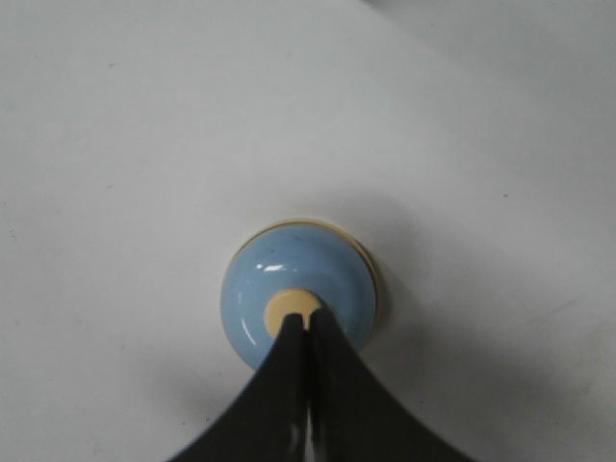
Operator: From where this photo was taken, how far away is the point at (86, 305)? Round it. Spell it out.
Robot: twenty centimetres
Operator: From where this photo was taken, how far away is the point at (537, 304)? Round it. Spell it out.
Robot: twenty centimetres
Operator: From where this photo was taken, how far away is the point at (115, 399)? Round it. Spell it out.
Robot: twenty centimetres
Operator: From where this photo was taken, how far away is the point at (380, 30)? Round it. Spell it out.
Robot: twenty centimetres
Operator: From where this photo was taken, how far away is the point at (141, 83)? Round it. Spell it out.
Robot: twenty-one centimetres
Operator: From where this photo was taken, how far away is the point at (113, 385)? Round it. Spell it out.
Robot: twenty centimetres
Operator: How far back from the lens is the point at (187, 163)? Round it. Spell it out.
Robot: twenty centimetres
